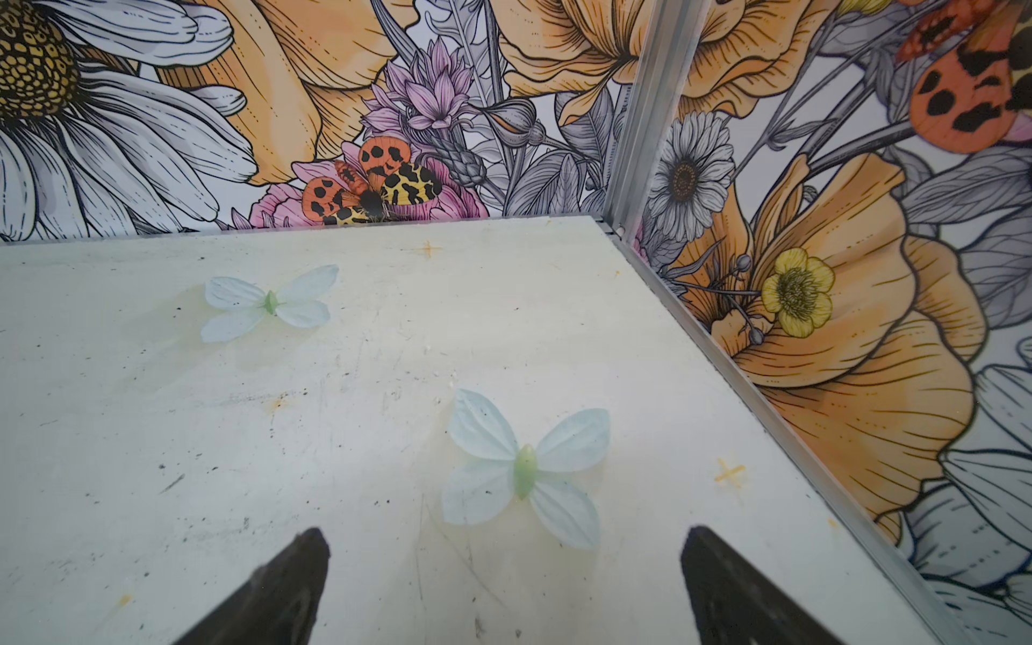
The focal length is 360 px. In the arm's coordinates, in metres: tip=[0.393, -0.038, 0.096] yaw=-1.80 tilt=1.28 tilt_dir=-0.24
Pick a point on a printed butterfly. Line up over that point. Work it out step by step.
Printed butterfly: at (352, 198)
Going straight down, the gripper lands at: (491, 627)
Gap right in the image ≈ -0.167 m
Gap up in the image ≈ 0.370 m
Image right, in the arm's axes = (cos(yaw), sin(yaw)) = (cos(-1.80), sin(-1.80)) = (-0.227, -0.974)
Image up, in the arm's axes = (-sin(yaw), cos(yaw)) = (0.974, -0.227)
Move = gap right × image right + gap up × image up = -0.167 × (-0.227, -0.974) + 0.370 × (0.974, -0.227) = (0.398, 0.079) m
Goal = tip + move = (0.393, -0.038) + (0.398, 0.079) = (0.791, 0.041) m
Distance to move = √(0.398² + 0.079²) = 0.406 m
Lined up already (within 0.02 m)? 0.406 ≥ 0.02, so no
